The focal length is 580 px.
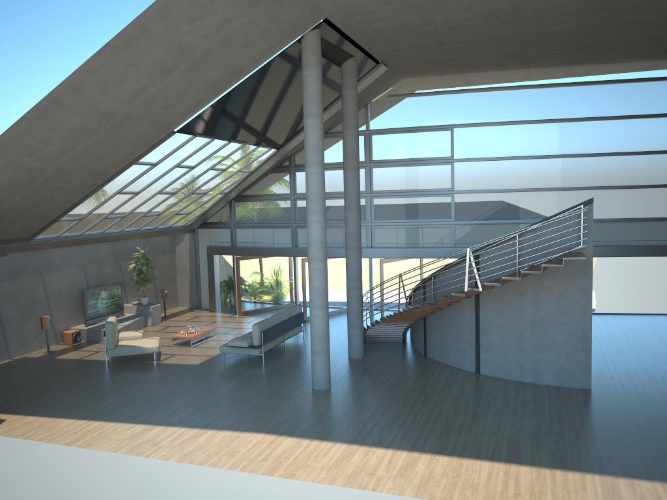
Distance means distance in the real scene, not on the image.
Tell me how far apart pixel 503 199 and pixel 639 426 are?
820cm

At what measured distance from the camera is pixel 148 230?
57.6 ft

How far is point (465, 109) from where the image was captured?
53.4 ft

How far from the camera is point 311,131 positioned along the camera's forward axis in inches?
433

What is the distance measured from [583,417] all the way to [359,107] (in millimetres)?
10663

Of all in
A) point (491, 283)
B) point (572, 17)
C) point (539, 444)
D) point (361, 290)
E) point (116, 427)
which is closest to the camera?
point (539, 444)

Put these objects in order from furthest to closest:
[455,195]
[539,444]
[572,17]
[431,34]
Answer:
[455,195] → [431,34] → [572,17] → [539,444]

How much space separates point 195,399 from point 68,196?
524cm

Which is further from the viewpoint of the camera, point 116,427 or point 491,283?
point 491,283

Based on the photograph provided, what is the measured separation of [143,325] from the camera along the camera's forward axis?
17693 mm

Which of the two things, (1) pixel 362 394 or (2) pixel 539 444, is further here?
(1) pixel 362 394

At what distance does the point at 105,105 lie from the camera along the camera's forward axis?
9.69 meters

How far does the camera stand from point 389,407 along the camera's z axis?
1032 centimetres

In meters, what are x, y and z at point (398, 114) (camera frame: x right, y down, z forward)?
(1.88, -3.93, 16.79)

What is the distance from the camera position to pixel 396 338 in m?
15.4

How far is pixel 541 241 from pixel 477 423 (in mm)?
3775

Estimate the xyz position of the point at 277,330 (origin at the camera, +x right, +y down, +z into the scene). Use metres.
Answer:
(-1.37, 1.96, 14.09)

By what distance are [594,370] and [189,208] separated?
12.0m

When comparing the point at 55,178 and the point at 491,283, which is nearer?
the point at 491,283

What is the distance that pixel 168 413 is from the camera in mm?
10374

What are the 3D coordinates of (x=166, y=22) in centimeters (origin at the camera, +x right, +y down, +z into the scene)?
(-243, -331, 839)

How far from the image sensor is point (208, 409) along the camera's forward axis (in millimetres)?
10482

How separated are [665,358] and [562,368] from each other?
3484 mm
